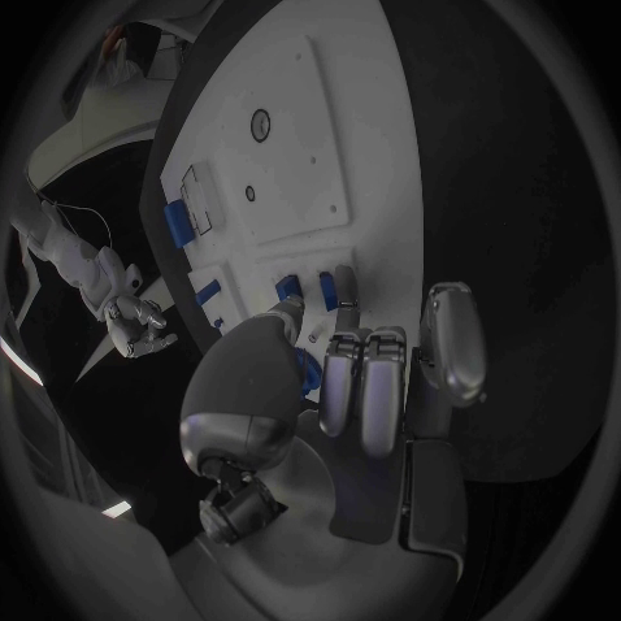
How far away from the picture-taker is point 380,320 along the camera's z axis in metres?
0.145

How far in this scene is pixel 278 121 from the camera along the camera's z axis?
0.324 feet

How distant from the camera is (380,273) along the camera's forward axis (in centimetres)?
12.6

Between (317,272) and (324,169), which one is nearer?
(324,169)

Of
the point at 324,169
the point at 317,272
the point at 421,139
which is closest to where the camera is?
the point at 421,139

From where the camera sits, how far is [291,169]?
0.113 m

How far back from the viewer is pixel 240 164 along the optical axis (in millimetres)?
132

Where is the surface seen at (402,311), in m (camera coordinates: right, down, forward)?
(0.073, 0.000, 0.130)

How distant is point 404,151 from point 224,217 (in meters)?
0.191

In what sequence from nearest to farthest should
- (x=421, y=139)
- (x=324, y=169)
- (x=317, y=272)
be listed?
(x=421, y=139) < (x=324, y=169) < (x=317, y=272)

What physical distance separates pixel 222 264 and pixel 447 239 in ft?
0.795

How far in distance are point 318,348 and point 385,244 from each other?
0.405 feet

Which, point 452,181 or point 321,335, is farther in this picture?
point 321,335

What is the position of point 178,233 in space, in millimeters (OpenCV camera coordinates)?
(-202, -95, 216)

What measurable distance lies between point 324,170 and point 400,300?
3.74 inches

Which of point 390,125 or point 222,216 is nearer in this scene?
point 390,125

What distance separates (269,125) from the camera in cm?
10.3

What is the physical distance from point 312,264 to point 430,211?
0.094 meters

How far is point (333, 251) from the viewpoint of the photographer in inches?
5.08

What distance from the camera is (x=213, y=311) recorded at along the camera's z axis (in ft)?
0.922

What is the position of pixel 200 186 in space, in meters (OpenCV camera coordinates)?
(-0.124, -0.112, 0.157)

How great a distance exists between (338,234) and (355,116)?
2.72 inches

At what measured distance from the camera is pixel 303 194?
0.118 m
